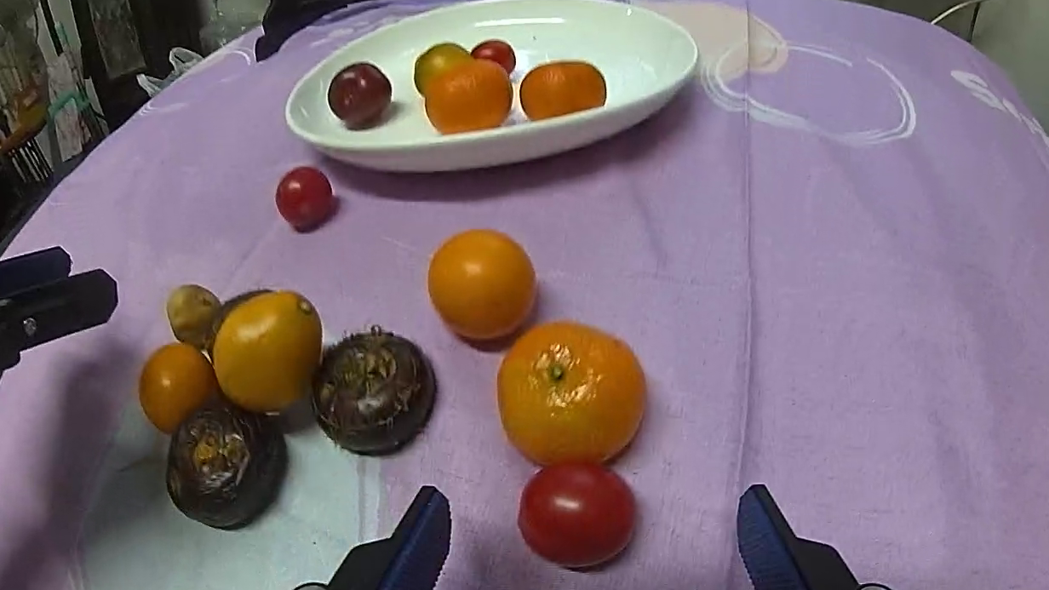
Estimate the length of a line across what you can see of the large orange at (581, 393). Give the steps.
Actual span: about 4.2 cm
Edge pixels: (497, 393), (645, 393)
Apparent span = 645 - 497 = 148 px
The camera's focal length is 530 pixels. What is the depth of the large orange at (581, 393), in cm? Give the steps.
Distance from the camera = focal length * actual span / apparent span = 530 * 4.2 / 148 = 15.0 cm
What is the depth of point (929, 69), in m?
0.321
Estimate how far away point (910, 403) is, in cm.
15.8
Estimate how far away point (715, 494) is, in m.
0.147
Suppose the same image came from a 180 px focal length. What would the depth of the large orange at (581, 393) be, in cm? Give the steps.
Distance from the camera = focal length * actual span / apparent span = 180 * 4.2 / 148 = 5.1 cm
